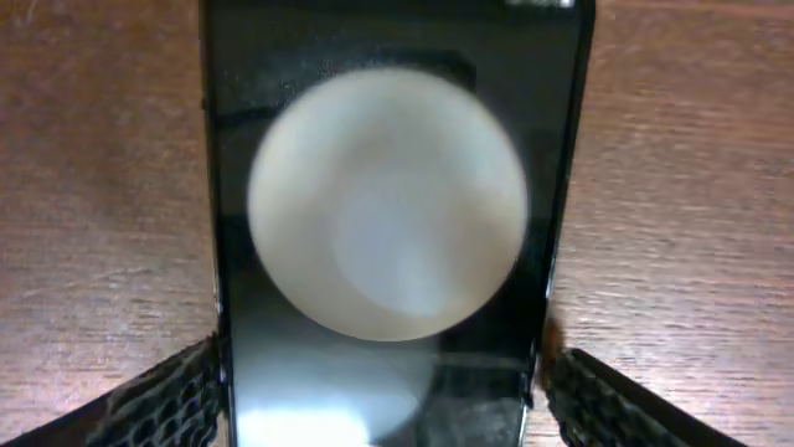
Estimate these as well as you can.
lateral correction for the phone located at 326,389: left
